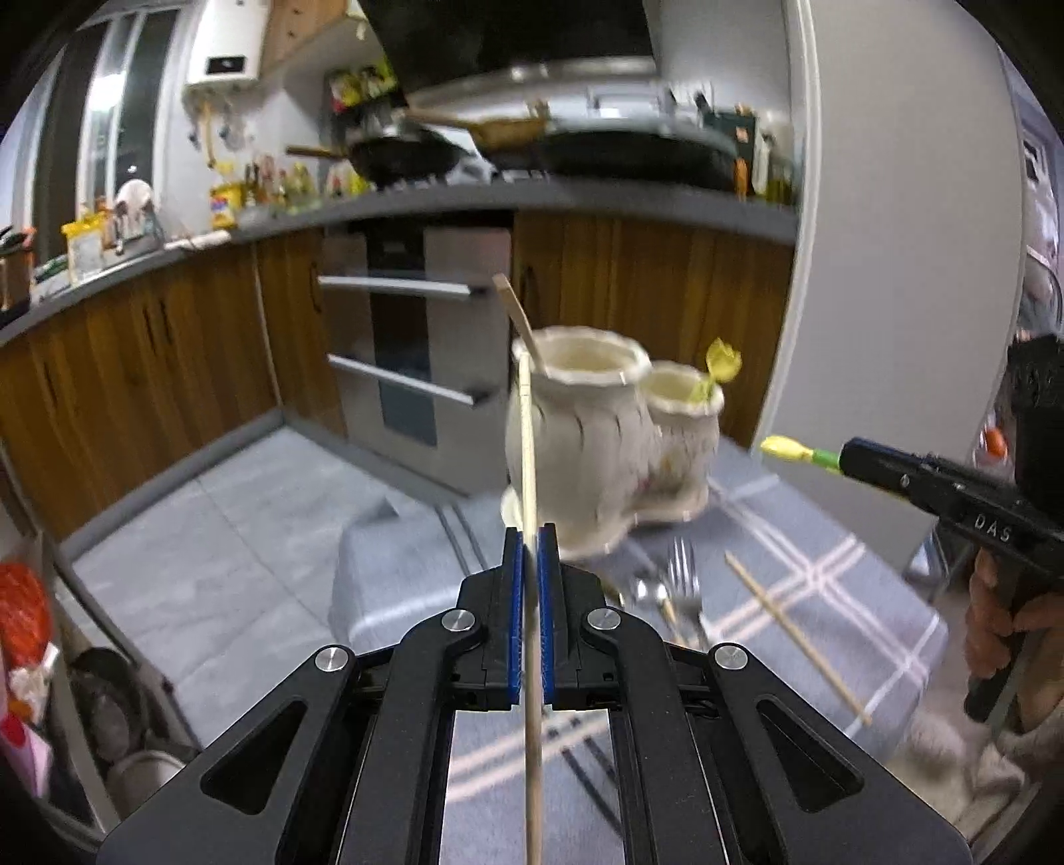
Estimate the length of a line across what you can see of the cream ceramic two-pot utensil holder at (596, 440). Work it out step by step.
Actual size ≈ 16.0 cm
Edges: (590, 328), (602, 550)
Size in pixels = sqrt((602 - 590)^2 + (550 - 328)^2) = 222 px
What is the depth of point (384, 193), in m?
0.663
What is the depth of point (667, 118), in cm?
41.7
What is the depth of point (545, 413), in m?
0.236
